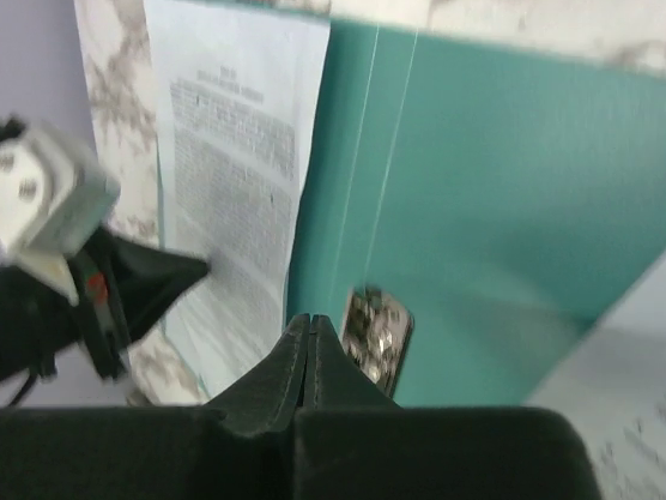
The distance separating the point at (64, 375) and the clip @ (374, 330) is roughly 53.3 centimeters.
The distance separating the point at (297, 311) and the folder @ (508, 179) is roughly 15.1 centimeters.
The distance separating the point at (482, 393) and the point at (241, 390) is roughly 12.2 centimeters.
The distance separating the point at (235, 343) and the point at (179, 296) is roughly 5.3 centimeters.
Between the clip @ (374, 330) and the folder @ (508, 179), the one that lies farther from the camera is the clip.
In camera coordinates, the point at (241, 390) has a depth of 8.8 centimeters.
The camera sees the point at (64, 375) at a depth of 59.2 centimeters.
